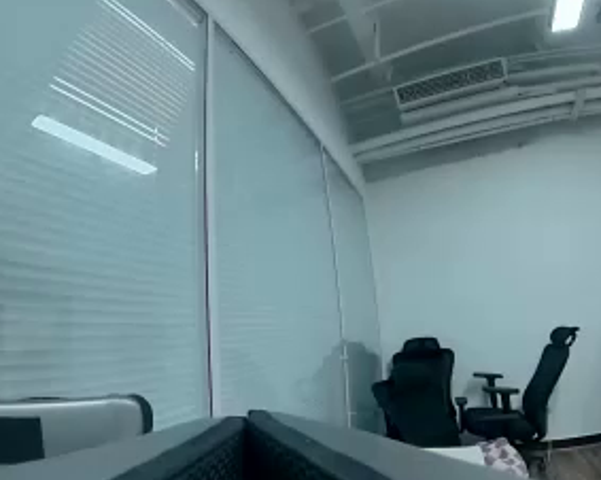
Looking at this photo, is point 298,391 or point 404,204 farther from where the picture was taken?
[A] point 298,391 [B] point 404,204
B
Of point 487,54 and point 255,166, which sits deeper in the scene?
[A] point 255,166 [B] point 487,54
B
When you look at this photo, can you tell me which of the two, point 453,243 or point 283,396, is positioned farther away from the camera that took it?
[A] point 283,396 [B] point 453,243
B
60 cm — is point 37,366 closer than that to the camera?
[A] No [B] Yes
B
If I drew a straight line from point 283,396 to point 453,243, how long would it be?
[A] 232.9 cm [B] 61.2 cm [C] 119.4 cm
A
